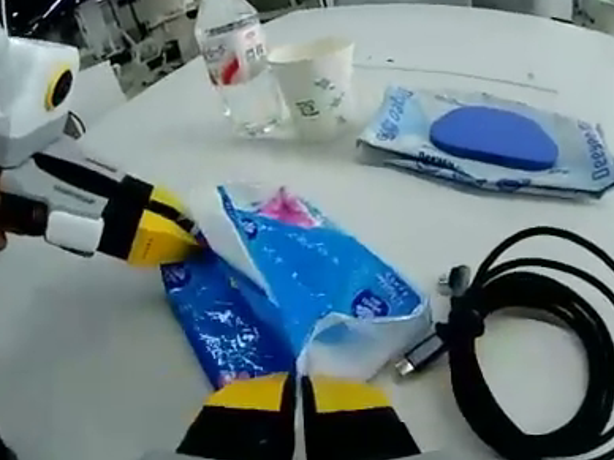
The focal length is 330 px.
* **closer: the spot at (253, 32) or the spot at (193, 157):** The spot at (253, 32).
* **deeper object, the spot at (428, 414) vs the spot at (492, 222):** The spot at (492, 222).
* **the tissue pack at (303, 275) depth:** 15.6 cm.
